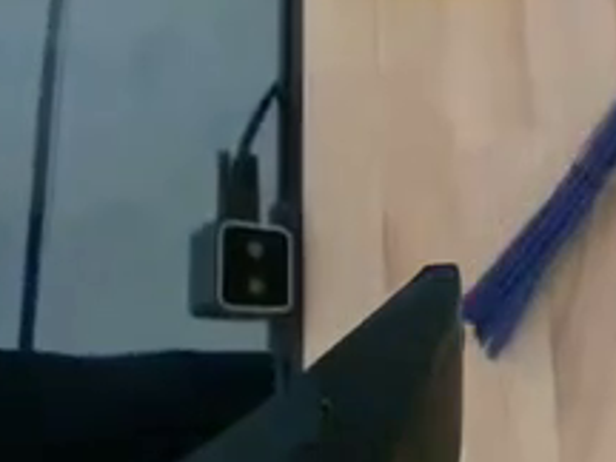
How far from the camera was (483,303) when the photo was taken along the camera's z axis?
39.7 cm

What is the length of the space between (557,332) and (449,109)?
12.2 cm

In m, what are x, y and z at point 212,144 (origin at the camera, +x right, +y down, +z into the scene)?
(-0.185, -0.180, 1.941)

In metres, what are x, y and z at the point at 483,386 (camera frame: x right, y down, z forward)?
(0.078, 0.068, 0.407)

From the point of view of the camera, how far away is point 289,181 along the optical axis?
0.52 m

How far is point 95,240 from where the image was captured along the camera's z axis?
2200 millimetres

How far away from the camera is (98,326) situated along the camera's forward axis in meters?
2.14

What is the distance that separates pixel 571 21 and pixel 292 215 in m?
0.19

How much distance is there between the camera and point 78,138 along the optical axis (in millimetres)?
2324

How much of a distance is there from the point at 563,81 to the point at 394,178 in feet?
0.34

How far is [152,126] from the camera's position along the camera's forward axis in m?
2.11

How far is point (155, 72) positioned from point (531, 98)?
181.0 cm

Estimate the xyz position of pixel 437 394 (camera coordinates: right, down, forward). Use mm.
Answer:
(11, 14, 81)

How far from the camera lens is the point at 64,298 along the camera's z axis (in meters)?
2.26

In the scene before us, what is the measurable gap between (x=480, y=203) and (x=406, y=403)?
357 mm

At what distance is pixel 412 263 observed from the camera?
44.5 cm

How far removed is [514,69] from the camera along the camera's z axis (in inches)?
16.30
